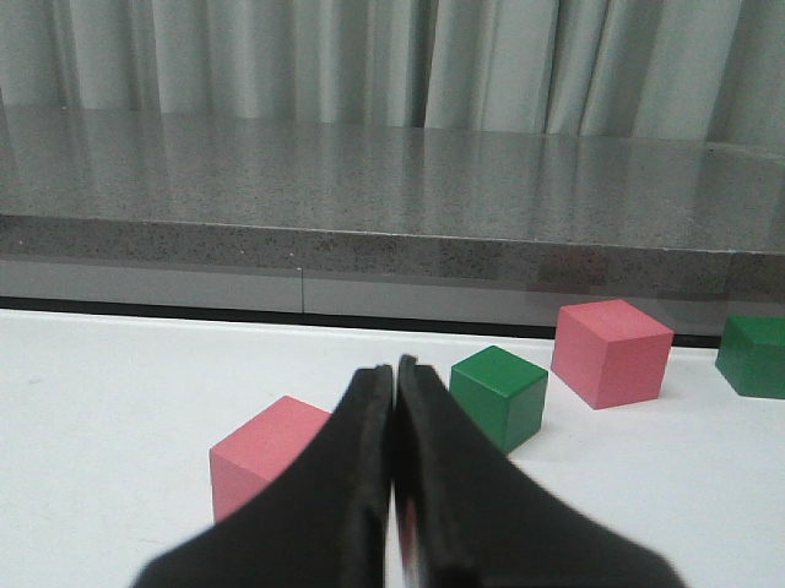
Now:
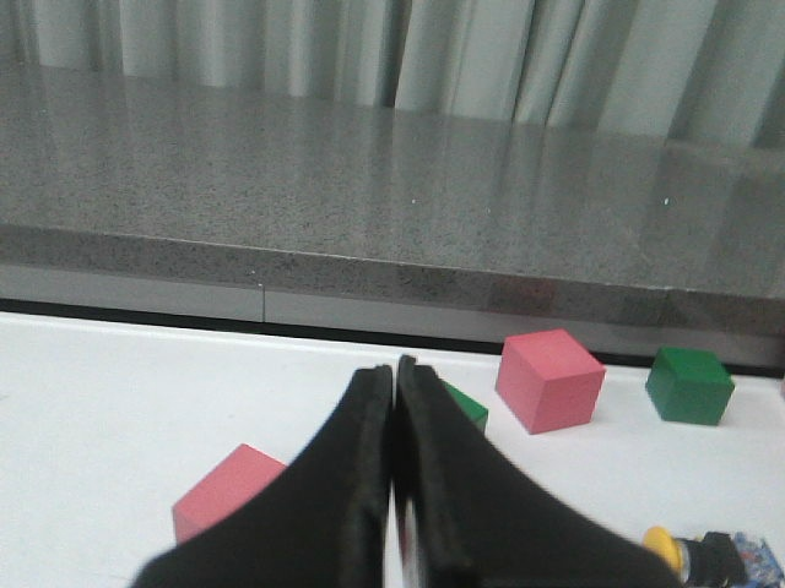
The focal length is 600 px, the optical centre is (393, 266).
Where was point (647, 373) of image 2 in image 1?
[715, 352]
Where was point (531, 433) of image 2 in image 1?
[595, 408]
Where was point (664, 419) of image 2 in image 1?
[740, 394]
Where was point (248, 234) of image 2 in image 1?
[285, 219]
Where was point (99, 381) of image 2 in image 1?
[137, 368]
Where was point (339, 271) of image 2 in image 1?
[379, 250]
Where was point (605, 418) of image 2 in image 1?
[674, 394]
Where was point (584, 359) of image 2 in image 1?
[648, 323]
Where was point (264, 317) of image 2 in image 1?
[304, 308]
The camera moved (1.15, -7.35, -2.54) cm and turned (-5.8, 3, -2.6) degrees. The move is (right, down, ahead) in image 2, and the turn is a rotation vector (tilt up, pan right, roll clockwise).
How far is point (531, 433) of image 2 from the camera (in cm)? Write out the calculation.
Match in image 1: (595, 408)
Lens distortion: small
With the camera's turn undone = (595, 408) rotated by (5.8, -3, 2.6) degrees = (552, 351)
Disparity in y = 351 − 433 = -82 px
Pixels from centre = 351 − 266 = 85 px
Depth = (focal length × move down − pixels from centre × move ahead) ÷ disparity = (600 × (-7.35) − 85 × (-2.54)) ÷ (-82) = (-4410 − (-215.9)) ÷ (-82) = -4194.1 ÷ (-82) = 51.1 cm
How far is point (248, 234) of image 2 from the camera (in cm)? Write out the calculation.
Match in image 1: (285, 219)
Lens distortion: small
With the camera's turn undone = (285, 219) rotated by (5.8, -3, 2.6) degrees = (254, 151)
Disparity in y = 151 − 234 = -83 px
Pixels from centre = 151 − 266 = -115 px
Depth = (focal length × move down − pixels from centre × move ahead) ÷ disparity = (600 × (-7.35) − (-115) × (-2.54)) ÷ (-83) = (-4410 − 292.1) ÷ (-83) = -4702.1 ÷ (-83) = 56.7 cm
